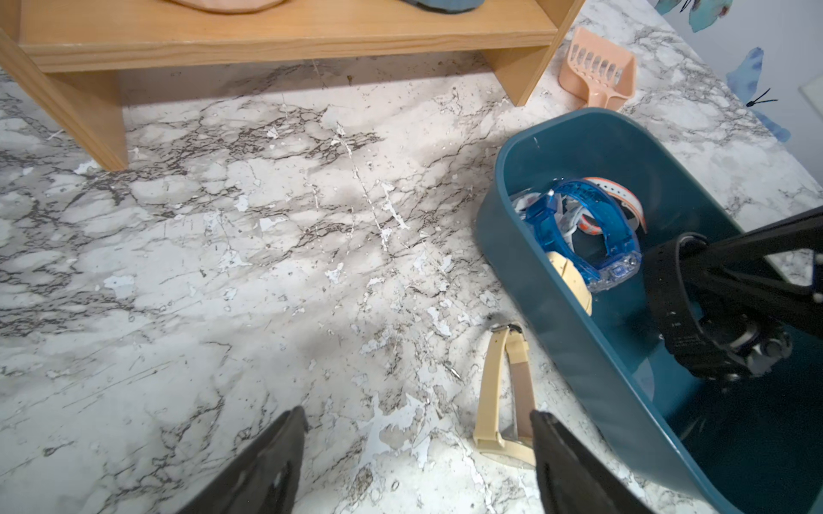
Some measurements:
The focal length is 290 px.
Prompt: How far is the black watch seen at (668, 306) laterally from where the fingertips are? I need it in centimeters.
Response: 15.1 centimeters right

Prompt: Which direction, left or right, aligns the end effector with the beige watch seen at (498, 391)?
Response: right

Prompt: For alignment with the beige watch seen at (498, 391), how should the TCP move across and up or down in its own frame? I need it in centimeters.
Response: 4.9 centimeters right; 5.2 centimeters down

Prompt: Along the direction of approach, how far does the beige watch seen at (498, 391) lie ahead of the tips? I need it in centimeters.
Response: around 5.7 centimeters

